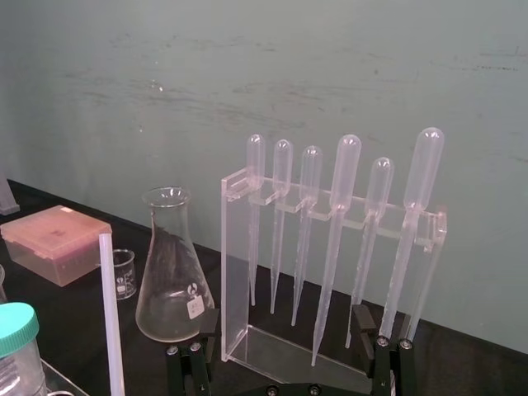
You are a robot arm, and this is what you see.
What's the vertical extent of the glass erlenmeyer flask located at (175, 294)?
0.148 metres
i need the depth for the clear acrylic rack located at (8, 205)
0.575 metres
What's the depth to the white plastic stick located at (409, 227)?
0.214 metres
